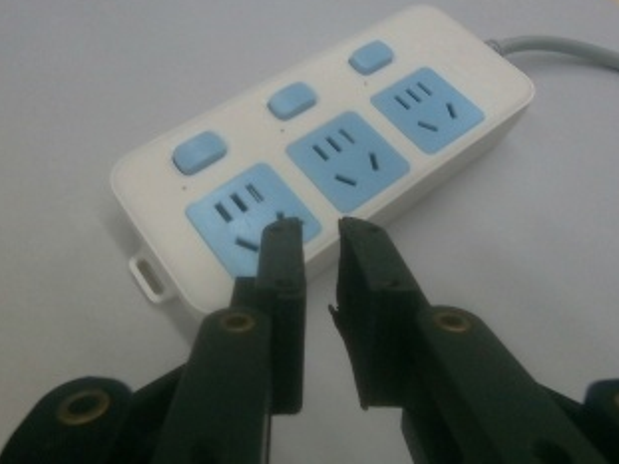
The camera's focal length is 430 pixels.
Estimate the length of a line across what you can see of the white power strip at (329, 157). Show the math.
Real size ≈ 17.7 cm
Edges: (131, 261), (509, 64)
Size in pixels = √((509 − 131)² + (261 − 64)²) = 426 px
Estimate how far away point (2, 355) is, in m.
0.149
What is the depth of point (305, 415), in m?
0.146
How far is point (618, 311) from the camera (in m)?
0.169
